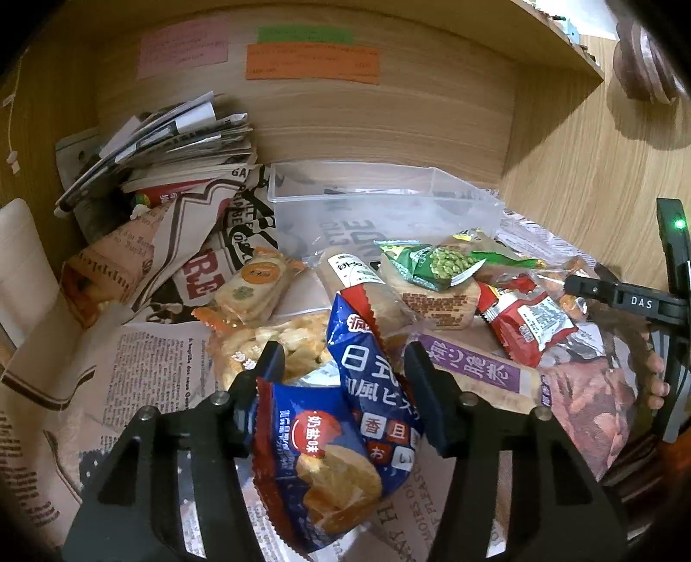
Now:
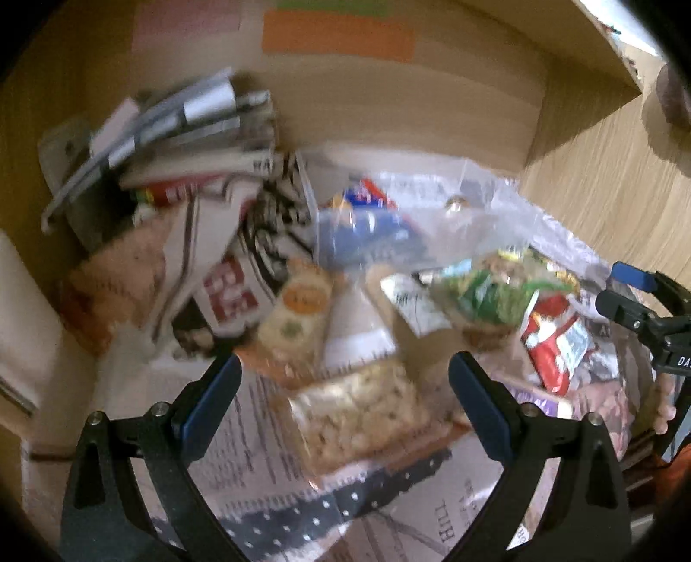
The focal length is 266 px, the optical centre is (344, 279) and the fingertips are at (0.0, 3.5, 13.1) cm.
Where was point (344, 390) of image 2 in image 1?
[273, 334]
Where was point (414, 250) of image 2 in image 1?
[371, 237]
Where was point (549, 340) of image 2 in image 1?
[510, 311]
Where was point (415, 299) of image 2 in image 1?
[354, 265]
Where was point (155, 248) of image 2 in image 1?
[146, 239]
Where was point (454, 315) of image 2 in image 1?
[397, 283]
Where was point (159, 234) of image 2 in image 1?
[150, 228]
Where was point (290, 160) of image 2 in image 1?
[265, 172]
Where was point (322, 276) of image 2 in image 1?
[280, 259]
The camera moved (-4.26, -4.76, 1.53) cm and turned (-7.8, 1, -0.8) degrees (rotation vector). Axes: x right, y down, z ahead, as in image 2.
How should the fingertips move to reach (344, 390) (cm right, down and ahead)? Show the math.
In image 1: (273, 334)
Lens distortion: small
With the camera's turn undone = (273, 334) rotated by (7.8, -1, 0.8) degrees = (269, 296)
Disparity in y = 296 - 390 = -94 px
Pixels from centre = 296 - 279 = 17 px
Depth = (focal length * move down - pixels from centre * move ahead) / disparity = (266 * (-4.76) - 17 * 1.53) / (-94) = (-1266.16 - 26.01) / (-94) = -1292.17 / (-94) = 13.7 cm
Right of the camera: about 0.0 cm
Down from the camera: about 6.2 cm
From the fingertips = (right, down, depth) - fingertips = (0.0, 6.2, 13.7) - (0.0, 3.5, 13.1) = (0.0, 2.7, 0.6) cm
If I closed now, would that point be between the fingertips? no
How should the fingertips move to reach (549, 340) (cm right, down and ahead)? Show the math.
In image 1: (510, 311)
Lens distortion: too large to triangulate
Depth: about 16.2 cm
Right of the camera: about 16.4 cm
Down from the camera: about 4.9 cm
From the fingertips = (right, down, depth) - fingertips = (16.4, 4.9, 16.2) - (0.0, 3.5, 13.1) = (16.4, 1.4, 3.1) cm
If I closed now, would that point be between the fingertips? no
